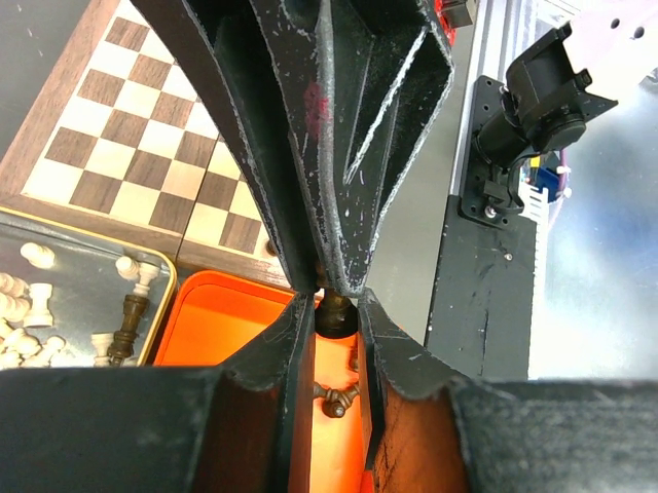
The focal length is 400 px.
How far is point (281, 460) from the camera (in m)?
0.067
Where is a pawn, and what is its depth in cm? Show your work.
Location: (39, 256)
Endpoints: (20, 250), (53, 260)
Size in the image = sqrt((53 - 20)**2 + (260 - 250)**2) = 34 px
True size ~ 2.4 cm
Distance = focal length * true size / size in the image = 400 * 2.4 / 34 = 28.2 cm
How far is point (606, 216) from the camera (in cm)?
50.0
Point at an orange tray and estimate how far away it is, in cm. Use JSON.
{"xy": [220, 310], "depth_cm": 33.8}
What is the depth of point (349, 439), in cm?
33.9
